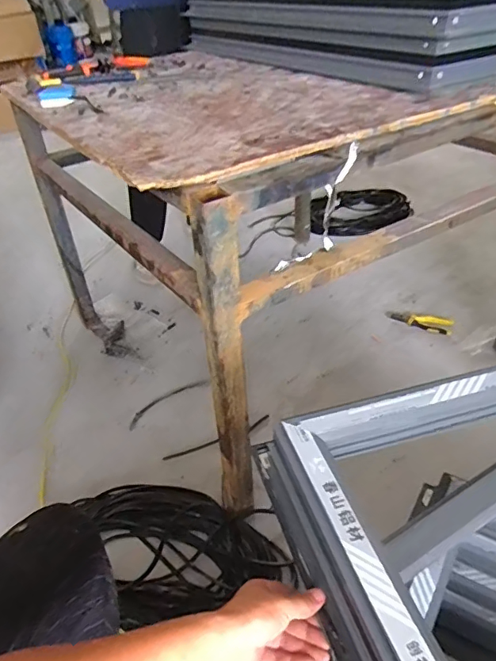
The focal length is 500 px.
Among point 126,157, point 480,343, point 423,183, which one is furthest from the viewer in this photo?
point 423,183

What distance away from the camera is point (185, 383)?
143.7 centimetres

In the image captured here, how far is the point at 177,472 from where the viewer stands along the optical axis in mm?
1197

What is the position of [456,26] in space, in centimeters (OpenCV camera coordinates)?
(33.5, -48.4, 87.3)

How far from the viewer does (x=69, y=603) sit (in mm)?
507

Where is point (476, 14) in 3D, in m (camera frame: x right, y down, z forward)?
(0.373, -0.511, 0.890)

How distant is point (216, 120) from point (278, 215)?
1289 millimetres

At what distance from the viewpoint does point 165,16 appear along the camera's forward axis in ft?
5.22

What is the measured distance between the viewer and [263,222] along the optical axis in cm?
215.7

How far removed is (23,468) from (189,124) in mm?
879

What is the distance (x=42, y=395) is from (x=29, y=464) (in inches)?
12.26

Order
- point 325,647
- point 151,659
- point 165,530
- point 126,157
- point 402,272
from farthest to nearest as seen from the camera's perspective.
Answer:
point 402,272 > point 165,530 > point 126,157 > point 325,647 > point 151,659

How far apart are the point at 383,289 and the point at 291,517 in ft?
4.47

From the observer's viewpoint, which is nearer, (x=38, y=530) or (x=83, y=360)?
(x=38, y=530)

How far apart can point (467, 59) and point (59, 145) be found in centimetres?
98.3

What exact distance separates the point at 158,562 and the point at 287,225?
1.52 metres

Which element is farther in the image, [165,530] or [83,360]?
[83,360]

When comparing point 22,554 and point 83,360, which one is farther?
point 83,360

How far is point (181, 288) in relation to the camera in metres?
0.83

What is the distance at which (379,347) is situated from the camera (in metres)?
1.53

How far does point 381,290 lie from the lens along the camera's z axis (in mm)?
1785

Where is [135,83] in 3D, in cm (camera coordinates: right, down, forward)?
(-25.0, -53.8, 115.6)

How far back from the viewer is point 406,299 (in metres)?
1.76
